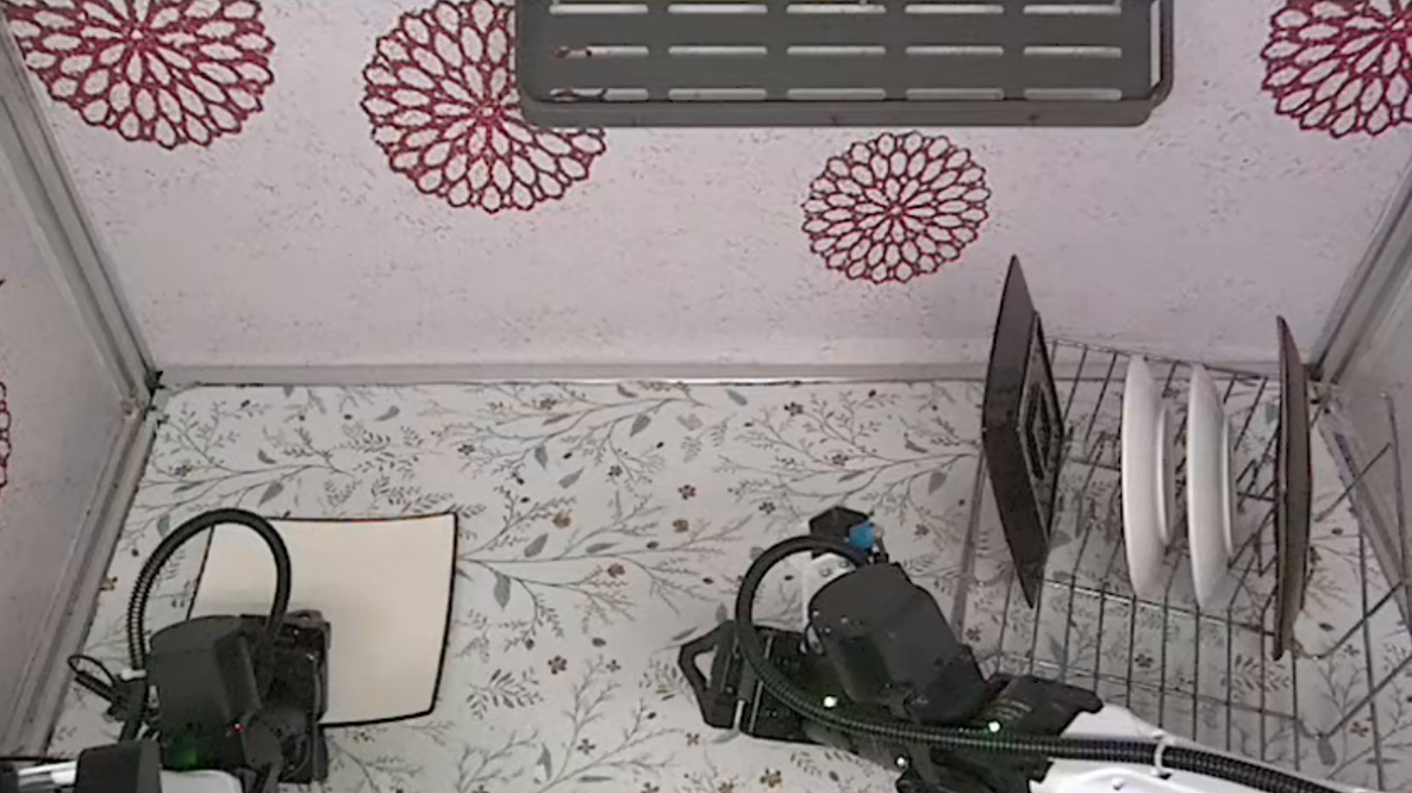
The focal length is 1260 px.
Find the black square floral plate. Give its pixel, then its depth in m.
(1022, 421), 0.929 m
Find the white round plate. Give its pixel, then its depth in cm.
(1146, 431), 98.2 cm
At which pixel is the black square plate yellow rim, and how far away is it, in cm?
(1295, 421), 93.1 cm
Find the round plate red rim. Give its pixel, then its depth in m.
(1211, 436), 0.982 m
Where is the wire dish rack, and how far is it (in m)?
(1238, 558), 1.013 m
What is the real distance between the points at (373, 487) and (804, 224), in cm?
46.2
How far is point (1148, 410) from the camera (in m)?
0.996
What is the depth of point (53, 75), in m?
1.024
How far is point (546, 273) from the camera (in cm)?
119.2
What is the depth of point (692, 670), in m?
0.821
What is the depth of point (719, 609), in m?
1.060
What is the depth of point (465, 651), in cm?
103.9
